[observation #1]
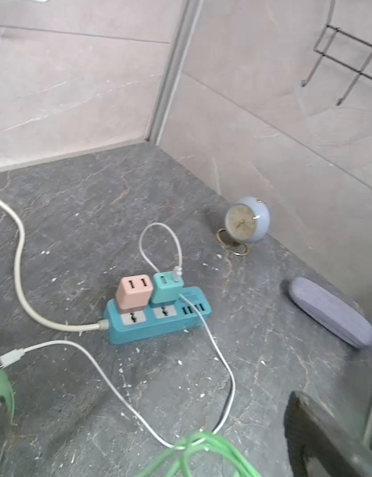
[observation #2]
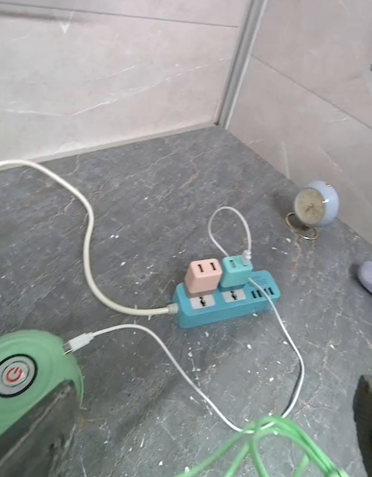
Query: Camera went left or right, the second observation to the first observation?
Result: Right
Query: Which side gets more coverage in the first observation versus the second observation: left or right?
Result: Right
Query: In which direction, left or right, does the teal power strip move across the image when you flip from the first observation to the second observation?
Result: Right
